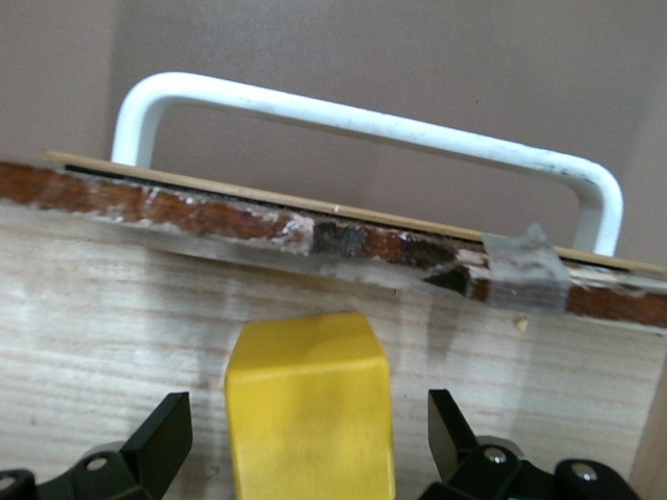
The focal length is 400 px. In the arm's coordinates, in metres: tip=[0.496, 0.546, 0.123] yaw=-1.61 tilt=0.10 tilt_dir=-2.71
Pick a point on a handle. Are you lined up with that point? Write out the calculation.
Handle: pixel (364, 121)
Spot straight below the gripper: (309, 398)
Error right in the picture ~ 0.019 m
Error up in the picture ~ 0.106 m
Picture right, in the arm's axes = (cos(yaw), sin(yaw)) = (cos(-1.61), sin(-1.61)) = (-0.039, -0.999)
Picture up, in the arm's axes = (-sin(yaw), cos(yaw)) = (0.999, -0.039)
Move = error right * picture right + error up * picture up = 0.019 * (-0.039, -0.999) + 0.106 * (0.999, -0.039) = (0.105, -0.023) m
Goal = tip + move = (0.496, 0.546) + (0.105, -0.023) = (0.601, 0.523) m
Length of the move = sqrt(0.105**2 + (-0.023)**2) = 0.107 m
Lined up (within 0.02 m)? 0.107 >= 0.02, so no
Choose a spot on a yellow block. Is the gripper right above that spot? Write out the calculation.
Yellow block: pixel (309, 406)
Spot straight below the gripper: (309, 398)
Error right in the picture ~ 0.001 m
Error up in the picture ~ 0.024 m
Picture right, in the arm's axes = (cos(yaw), sin(yaw)) = (cos(-1.61), sin(-1.61)) = (-0.039, -0.999)
Picture up, in the arm's axes = (-sin(yaw), cos(yaw)) = (0.999, -0.039)
Move = error right * picture right + error up * picture up = 0.001 * (-0.039, -0.999) + 0.024 * (0.999, -0.039) = (0.024, -0.002) m
Goal = tip + move = (0.496, 0.546) + (0.024, -0.002) = (0.520, 0.544) m
Length of the move = sqrt(0.024**2 + (-0.002)**2) = 0.024 m
Lined up (within 0.02 m)? 0.024 >= 0.02, so no
